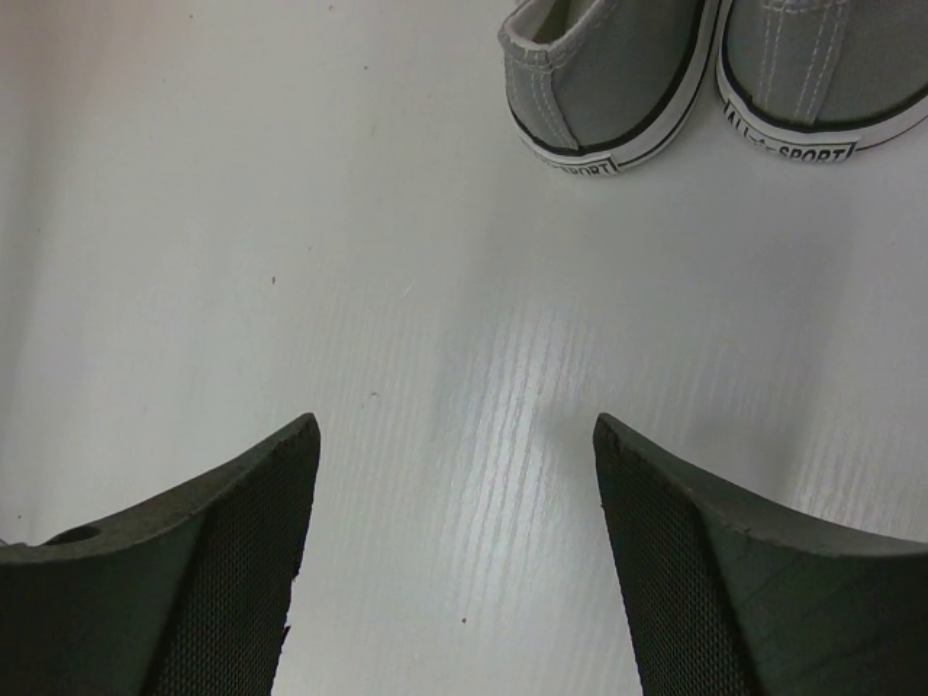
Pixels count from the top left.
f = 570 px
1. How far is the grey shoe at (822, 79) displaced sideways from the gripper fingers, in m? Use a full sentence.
With respect to the gripper tips, the lateral displacement of the grey shoe at (822, 79) is 0.091 m right.
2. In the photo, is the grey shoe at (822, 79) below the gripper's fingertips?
No.
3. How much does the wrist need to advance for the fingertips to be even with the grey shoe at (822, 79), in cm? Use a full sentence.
To be level with the grey shoe at (822, 79), the gripper must still advance 5.7 cm.
